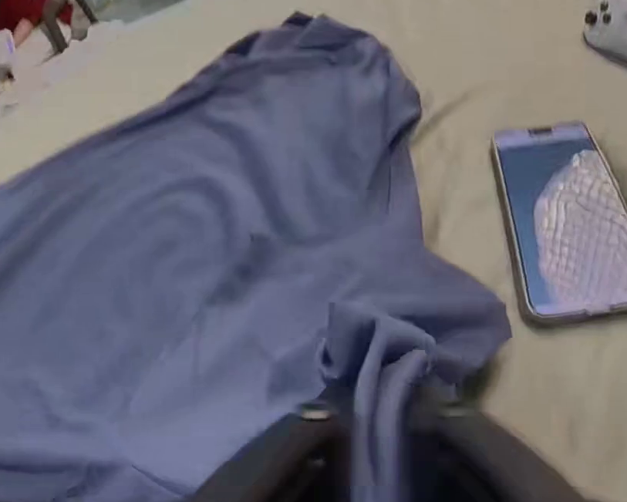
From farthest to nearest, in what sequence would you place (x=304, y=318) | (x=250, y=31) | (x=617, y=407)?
(x=250, y=31)
(x=304, y=318)
(x=617, y=407)

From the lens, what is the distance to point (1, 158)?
628 mm

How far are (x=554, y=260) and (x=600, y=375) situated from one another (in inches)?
2.71

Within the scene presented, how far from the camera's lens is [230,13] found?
717 mm

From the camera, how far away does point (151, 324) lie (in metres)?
0.280

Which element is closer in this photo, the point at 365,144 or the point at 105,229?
the point at 365,144

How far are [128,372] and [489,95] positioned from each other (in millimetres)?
337

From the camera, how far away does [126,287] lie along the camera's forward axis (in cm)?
31.2

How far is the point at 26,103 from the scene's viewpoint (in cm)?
82.3

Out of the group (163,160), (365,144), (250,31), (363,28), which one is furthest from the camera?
(250,31)

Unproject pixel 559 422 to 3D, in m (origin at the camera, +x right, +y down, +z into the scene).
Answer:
(0.102, 0.078, 0.162)

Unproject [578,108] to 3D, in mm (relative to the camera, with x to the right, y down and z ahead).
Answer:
(202, -106, 280)

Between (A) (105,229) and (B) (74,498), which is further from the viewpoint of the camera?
(A) (105,229)

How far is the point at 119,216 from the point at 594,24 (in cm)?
48.0

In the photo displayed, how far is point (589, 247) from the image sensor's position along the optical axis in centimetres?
20.5

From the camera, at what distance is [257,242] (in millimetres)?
297

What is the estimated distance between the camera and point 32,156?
0.569 metres

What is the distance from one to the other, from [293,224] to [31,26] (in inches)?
64.41

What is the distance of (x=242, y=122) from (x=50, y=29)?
1410 millimetres

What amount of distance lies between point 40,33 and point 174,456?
5.491 feet

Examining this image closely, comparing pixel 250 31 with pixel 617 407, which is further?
pixel 250 31

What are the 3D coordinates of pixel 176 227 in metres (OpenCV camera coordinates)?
(-0.109, -0.017, 0.338)

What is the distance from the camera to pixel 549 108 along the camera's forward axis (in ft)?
0.952
